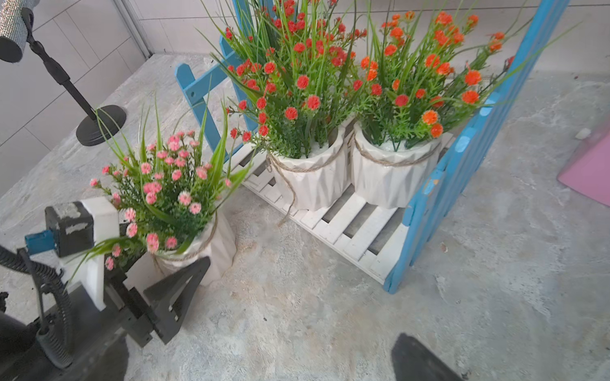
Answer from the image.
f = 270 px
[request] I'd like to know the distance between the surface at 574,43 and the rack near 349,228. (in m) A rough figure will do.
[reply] 0.41
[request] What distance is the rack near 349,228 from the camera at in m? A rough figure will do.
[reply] 0.34
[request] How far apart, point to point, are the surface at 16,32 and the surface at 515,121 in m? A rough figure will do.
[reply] 0.75
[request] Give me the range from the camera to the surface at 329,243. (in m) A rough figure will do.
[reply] 0.33
